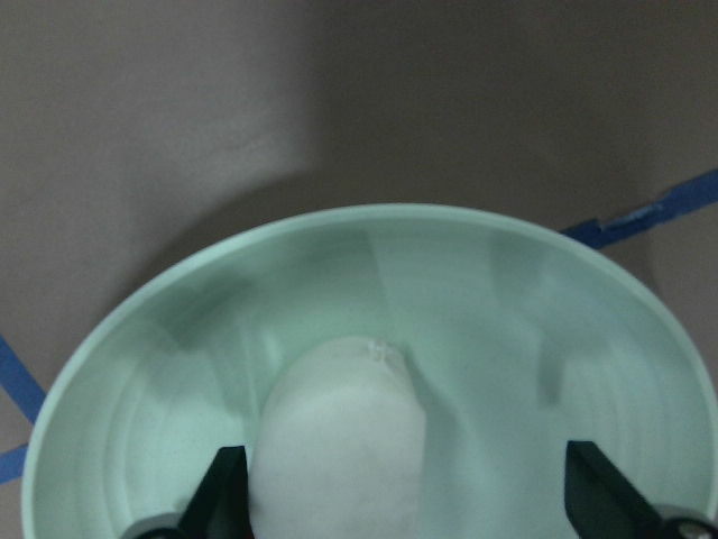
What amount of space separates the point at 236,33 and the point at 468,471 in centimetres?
14.9

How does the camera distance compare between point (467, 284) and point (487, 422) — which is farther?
point (487, 422)

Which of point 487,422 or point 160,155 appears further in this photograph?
point 487,422

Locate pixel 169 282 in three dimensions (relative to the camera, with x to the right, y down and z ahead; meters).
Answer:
(-0.045, 0.003, 0.123)

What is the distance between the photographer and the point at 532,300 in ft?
0.487

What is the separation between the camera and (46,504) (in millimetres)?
137

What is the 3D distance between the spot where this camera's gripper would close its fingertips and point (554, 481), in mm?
57

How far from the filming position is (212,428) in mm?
158

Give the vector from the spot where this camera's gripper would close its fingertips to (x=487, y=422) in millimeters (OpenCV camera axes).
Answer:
(28, -9, 7)

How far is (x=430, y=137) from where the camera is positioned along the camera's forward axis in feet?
0.461

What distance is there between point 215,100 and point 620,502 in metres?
0.135

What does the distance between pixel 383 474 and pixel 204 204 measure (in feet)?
0.275

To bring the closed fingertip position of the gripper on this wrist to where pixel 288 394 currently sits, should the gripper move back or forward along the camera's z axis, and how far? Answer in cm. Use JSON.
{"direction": "back", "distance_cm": 2.7}

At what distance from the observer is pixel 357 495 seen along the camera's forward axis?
4.94 inches

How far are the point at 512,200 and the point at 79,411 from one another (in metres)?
0.129

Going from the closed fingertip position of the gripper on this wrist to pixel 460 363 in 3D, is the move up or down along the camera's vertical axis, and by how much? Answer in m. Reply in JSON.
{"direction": "up", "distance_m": 0.029}

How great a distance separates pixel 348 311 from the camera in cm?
15.0

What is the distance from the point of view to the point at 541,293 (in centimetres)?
14.6

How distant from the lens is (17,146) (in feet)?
0.437

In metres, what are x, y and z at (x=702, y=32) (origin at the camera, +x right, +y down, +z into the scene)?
(0.090, -0.063, 0.137)

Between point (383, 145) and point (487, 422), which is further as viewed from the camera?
point (487, 422)

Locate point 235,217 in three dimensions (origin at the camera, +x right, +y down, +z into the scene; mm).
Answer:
(-35, -15, 143)

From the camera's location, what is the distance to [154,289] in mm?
122

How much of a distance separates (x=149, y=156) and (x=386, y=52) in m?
0.067

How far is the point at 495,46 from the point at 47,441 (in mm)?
151
